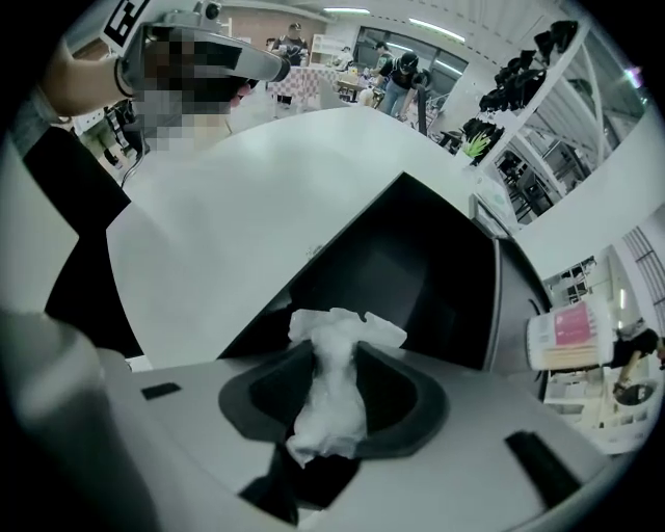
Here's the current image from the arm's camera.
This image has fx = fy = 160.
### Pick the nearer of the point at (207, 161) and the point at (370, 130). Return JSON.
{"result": "point at (207, 161)"}

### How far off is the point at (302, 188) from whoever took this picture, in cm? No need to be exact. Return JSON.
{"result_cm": 18}

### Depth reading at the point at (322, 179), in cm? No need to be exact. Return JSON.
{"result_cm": 19}

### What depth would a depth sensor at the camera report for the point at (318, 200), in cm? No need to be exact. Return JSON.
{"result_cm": 18}

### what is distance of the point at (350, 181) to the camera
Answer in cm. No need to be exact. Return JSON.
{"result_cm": 20}

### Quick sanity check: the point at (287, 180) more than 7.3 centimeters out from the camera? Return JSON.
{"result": true}

